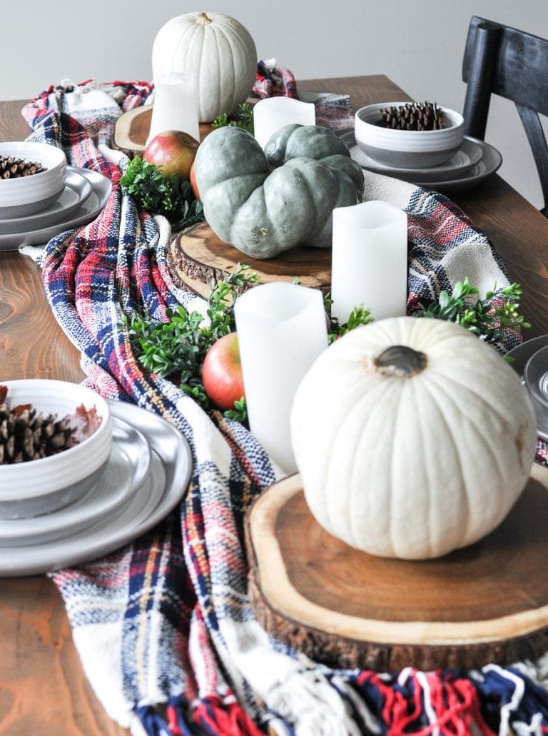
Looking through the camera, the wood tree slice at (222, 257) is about 164.6 cm away.
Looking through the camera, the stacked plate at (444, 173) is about 195.0 cm away.
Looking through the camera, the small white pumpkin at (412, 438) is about 109.8 cm away.
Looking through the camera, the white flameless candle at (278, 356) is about 126.9 cm away.
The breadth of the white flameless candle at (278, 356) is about 7.0 cm.
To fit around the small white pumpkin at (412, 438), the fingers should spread 19.6 cm.
